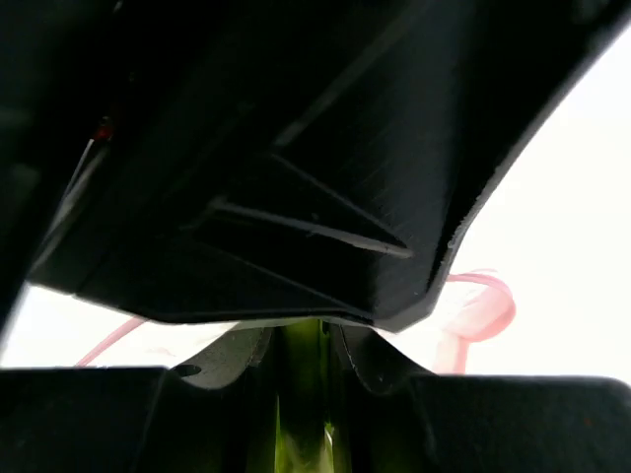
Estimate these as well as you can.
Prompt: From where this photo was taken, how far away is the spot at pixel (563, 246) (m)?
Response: 0.287

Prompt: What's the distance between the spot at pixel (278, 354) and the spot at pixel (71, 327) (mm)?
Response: 189

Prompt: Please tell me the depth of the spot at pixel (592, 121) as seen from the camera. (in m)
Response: 0.296

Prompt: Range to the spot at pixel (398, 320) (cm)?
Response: 10.3

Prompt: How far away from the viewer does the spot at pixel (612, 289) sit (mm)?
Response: 296

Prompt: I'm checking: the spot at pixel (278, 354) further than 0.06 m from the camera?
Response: Yes

